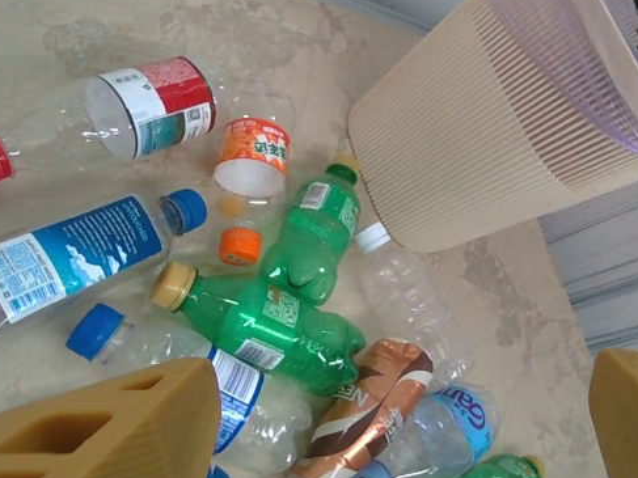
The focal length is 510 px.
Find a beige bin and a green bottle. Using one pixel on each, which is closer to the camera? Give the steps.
Beige bin: at (527, 109), depth ≈ 41.9 cm
Green bottle: at (300, 342), depth ≈ 36.2 cm
Comparison: 36.2 < 41.9
Closer to the camera: green bottle
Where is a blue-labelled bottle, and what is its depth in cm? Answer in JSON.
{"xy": [117, 236], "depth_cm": 30.4}
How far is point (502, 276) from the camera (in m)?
0.680
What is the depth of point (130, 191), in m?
0.380
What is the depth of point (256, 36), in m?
0.546
